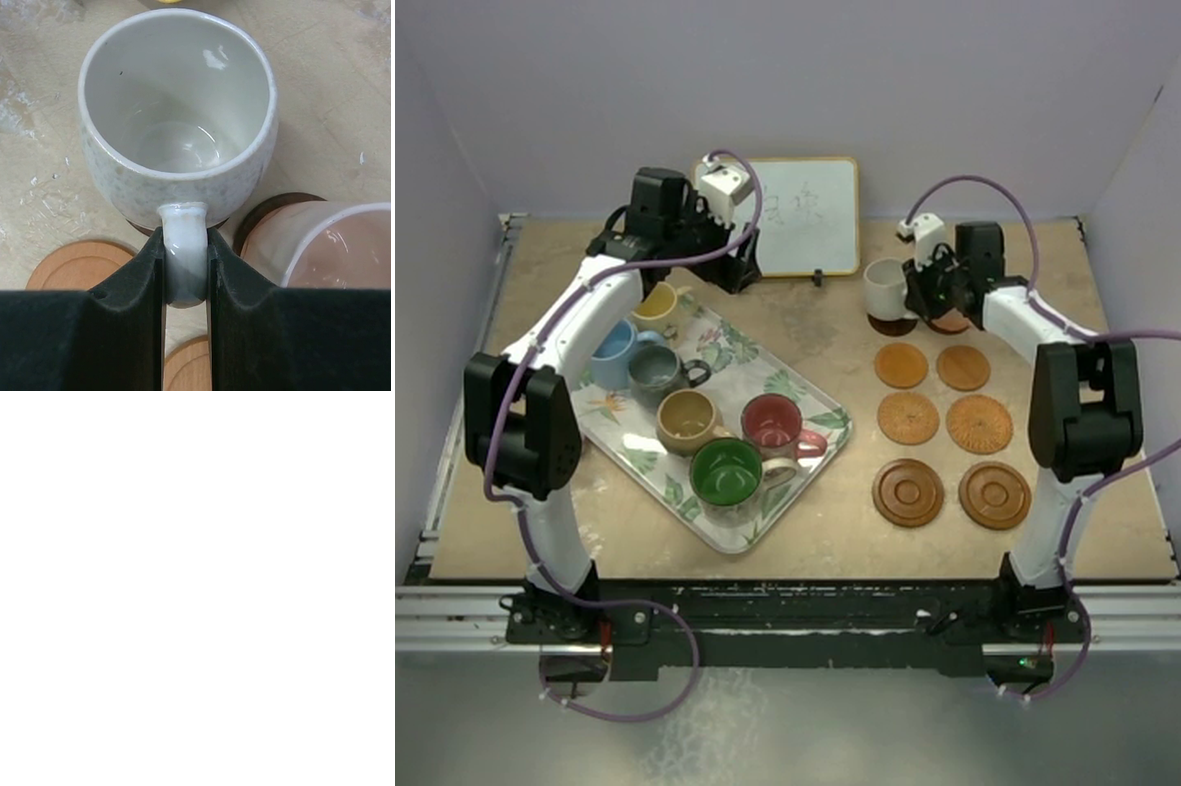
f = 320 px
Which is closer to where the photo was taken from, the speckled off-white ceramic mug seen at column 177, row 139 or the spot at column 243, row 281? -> the spot at column 243, row 281
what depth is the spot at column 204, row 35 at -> 14.1 centimeters
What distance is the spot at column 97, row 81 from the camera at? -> 13.2 centimeters
